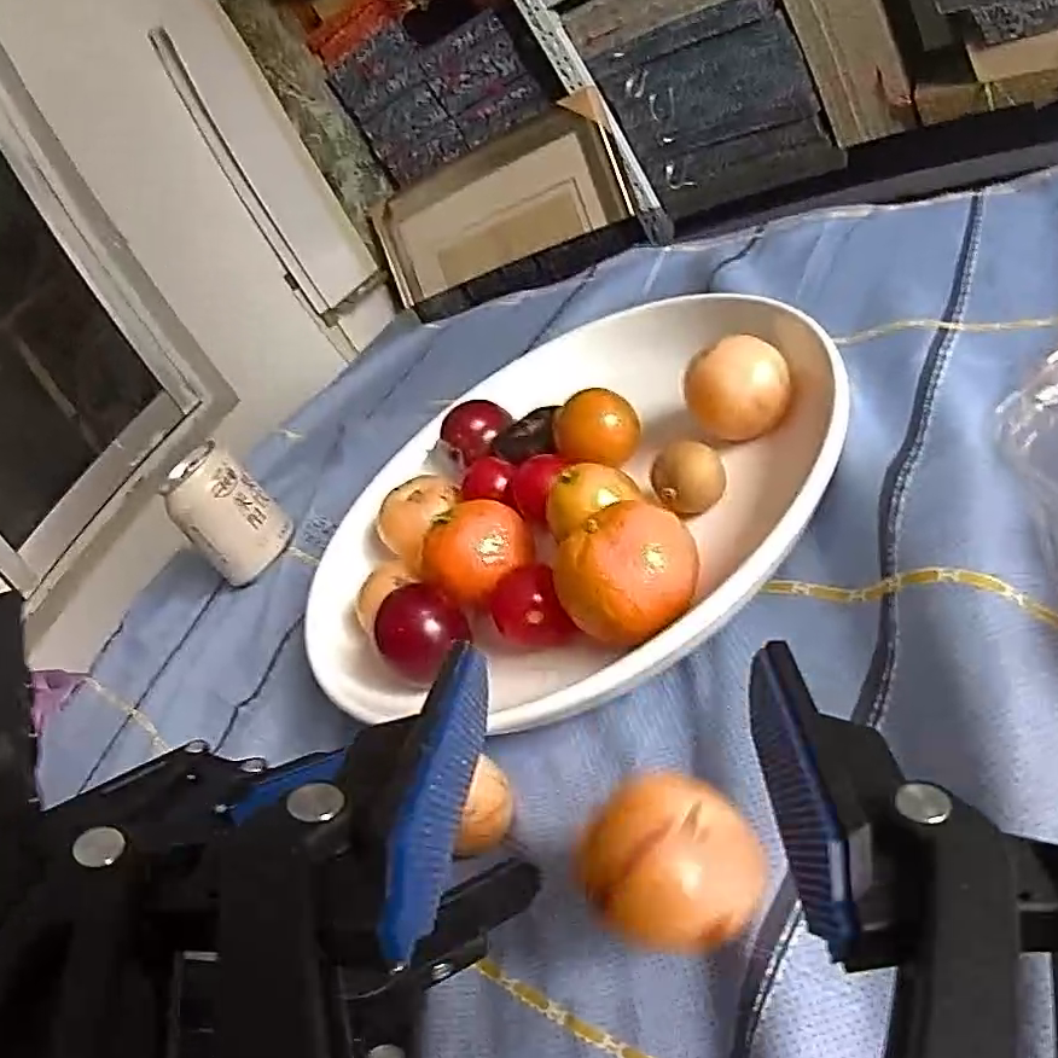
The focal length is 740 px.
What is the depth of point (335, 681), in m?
0.270
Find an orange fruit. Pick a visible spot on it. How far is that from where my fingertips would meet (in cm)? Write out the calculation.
Where the fingertips would meet: at (619, 683), depth ≈ 12.9 cm
Orange fruit: at (627, 563), depth ≈ 22.9 cm
Ahead = object depth - fingertip depth = 22.9 - 12.9 = 10.0 cm
Right of the fingertips ≈ 0.3 cm
Down from the fingertips ≈ -1.0 cm
Distance = √(ahead² + right² + down²) = √(10.0² + 0.3² + (-1.0)²) = 10.1 cm
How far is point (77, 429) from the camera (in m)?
1.241
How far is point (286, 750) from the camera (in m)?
0.308
